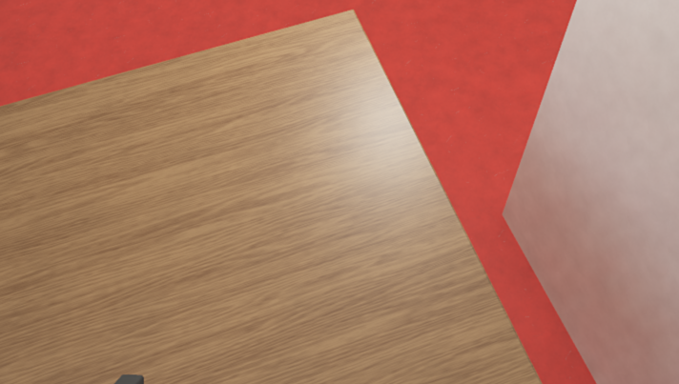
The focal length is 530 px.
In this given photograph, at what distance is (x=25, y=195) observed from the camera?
54.4 centimetres

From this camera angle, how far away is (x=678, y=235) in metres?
0.72

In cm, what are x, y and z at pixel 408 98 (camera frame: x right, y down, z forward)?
(20.9, -28.1, 157.1)

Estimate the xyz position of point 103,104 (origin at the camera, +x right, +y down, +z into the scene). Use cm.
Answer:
(-26.4, -9.9, 60.0)

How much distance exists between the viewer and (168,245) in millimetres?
499

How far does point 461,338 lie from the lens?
42.9 cm

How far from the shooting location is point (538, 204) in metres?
1.12

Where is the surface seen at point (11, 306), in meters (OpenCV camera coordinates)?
(-0.290, 0.101, 0.483)

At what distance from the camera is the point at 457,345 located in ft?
1.40

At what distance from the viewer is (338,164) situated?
0.53m

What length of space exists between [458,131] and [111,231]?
1147 millimetres

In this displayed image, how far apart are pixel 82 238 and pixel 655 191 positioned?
28.76 inches

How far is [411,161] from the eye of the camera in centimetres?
52.2

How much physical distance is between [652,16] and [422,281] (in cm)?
46.9

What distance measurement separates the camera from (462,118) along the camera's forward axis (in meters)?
1.51
